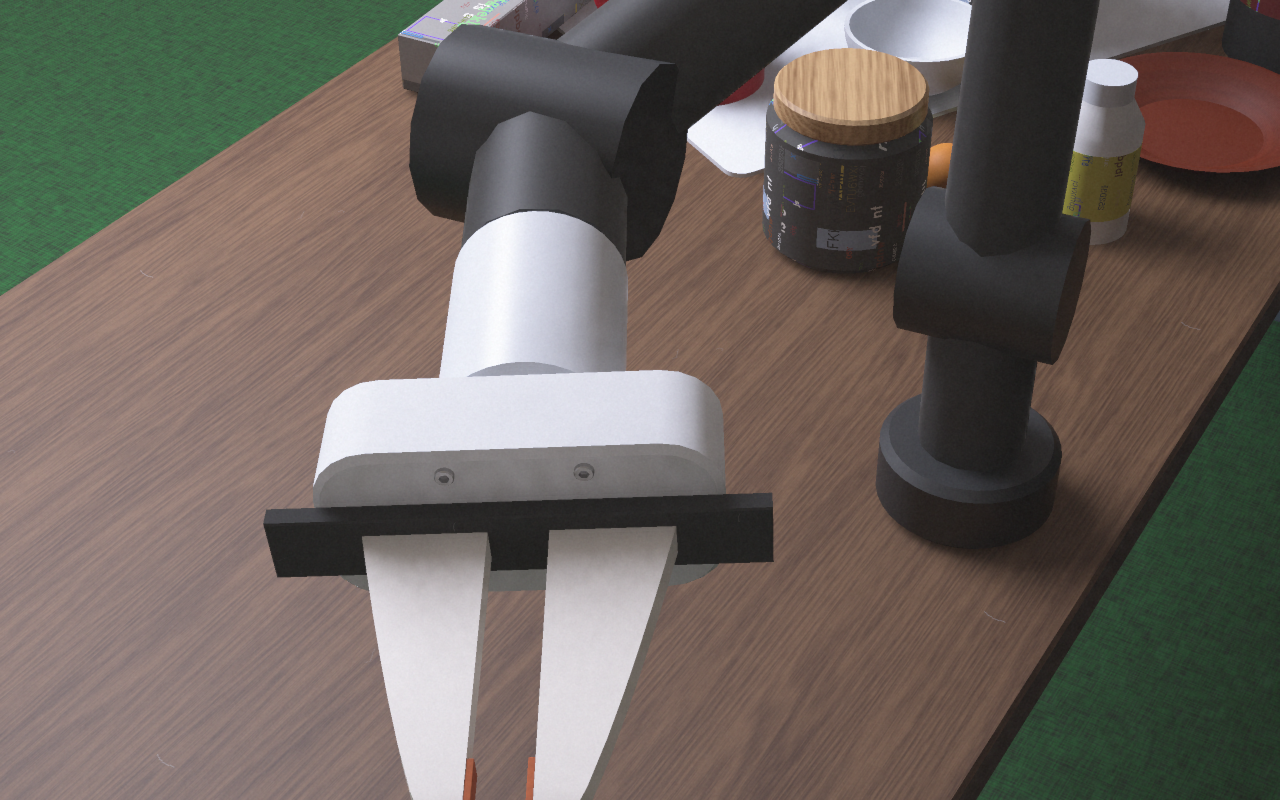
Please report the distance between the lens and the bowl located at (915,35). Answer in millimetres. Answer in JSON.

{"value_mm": 1204}

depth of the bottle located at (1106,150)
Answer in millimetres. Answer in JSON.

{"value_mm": 1008}

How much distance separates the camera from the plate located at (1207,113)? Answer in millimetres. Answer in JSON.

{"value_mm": 1150}

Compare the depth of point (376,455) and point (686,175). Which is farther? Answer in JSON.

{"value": "point (686,175)"}

